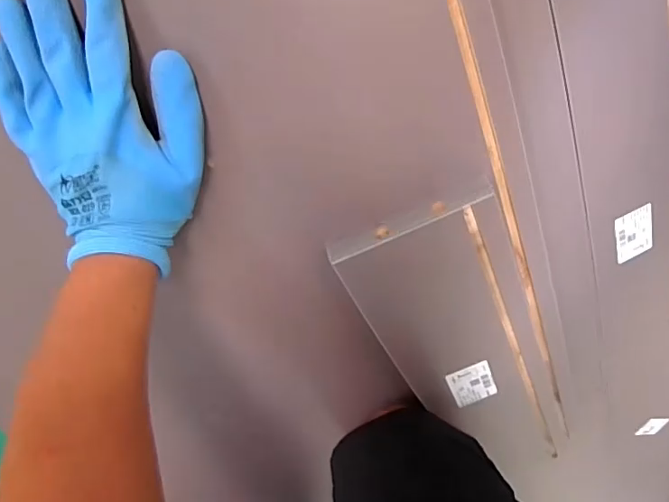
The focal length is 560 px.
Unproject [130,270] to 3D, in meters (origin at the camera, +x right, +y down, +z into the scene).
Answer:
(-0.113, 0.014, 0.290)

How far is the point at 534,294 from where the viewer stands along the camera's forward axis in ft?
1.516

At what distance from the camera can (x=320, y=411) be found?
521mm

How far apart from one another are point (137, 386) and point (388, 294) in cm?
20.7

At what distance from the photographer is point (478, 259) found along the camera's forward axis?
399 millimetres

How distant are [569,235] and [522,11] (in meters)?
0.209

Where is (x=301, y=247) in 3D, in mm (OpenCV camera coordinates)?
(-23, -2, 392)

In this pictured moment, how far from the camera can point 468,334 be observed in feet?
1.480

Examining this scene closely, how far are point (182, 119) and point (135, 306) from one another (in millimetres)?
104

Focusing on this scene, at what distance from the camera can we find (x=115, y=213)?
0.975 feet

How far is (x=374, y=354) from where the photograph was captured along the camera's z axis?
0.454 metres

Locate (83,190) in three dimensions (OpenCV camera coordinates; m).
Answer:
(-0.146, -0.029, 0.294)

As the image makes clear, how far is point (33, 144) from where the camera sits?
0.951 feet

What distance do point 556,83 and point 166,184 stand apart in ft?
0.877

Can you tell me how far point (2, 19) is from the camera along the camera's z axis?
25.2 centimetres

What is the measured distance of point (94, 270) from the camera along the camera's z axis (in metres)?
0.287
